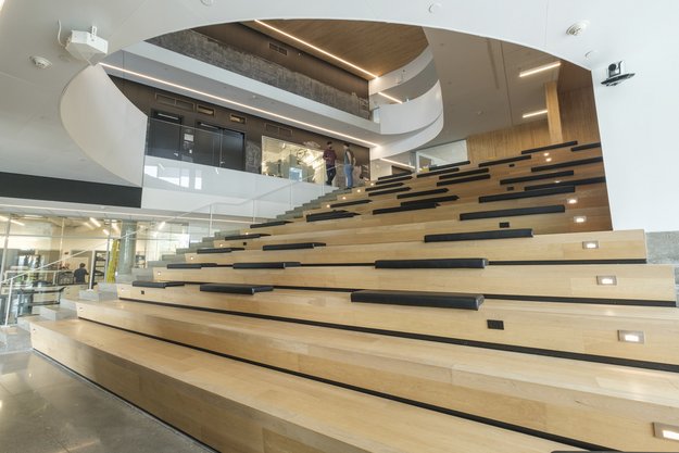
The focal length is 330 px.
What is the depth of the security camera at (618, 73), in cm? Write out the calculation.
Edge pixels: (603, 85), (632, 72)
Actual size ≈ 22.9 cm
Size in pixels = √((632 − 603)² + (85 − 72)²) = 32 px
Distance from the camera = focal length × actual size / size in pixels = 330 × 22.9 / 32 = 236.2 cm
